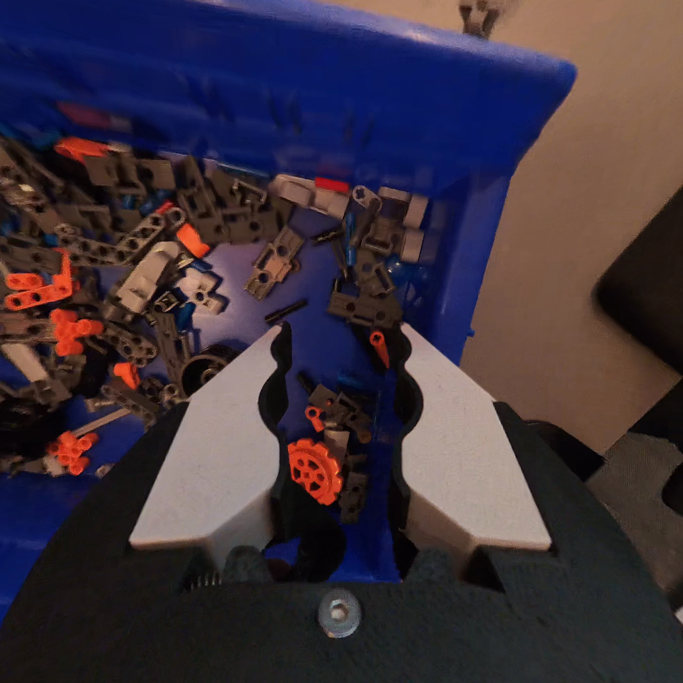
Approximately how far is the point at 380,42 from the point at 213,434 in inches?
3.59

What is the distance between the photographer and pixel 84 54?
0.101 m

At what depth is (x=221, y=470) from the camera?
7.3 centimetres

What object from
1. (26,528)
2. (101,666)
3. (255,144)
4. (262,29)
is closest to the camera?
(101,666)

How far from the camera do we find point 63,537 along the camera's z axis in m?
0.060

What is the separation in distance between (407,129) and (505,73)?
1.41 inches

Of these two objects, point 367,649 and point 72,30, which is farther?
point 72,30

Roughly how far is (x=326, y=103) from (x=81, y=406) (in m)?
0.203

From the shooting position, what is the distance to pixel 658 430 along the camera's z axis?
416 mm

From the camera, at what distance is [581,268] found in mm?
190

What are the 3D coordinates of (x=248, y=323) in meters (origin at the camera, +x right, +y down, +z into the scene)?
(-0.050, -0.009, 0.192)

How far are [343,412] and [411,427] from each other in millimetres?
114

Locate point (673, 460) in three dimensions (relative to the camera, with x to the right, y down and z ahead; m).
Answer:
(1.046, 0.379, 1.105)

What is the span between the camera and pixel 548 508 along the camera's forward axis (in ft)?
0.213

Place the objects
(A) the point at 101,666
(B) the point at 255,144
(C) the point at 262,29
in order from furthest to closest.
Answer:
(B) the point at 255,144 → (C) the point at 262,29 → (A) the point at 101,666

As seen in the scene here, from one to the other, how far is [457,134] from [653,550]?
1.723 meters

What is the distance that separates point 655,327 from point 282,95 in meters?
0.203

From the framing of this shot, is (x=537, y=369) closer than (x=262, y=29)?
No

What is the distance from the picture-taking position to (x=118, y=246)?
168 millimetres

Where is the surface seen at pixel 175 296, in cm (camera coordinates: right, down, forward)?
(-8.5, -2.2, 18.5)

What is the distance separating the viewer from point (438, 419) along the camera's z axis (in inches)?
3.38

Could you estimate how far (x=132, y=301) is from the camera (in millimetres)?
174
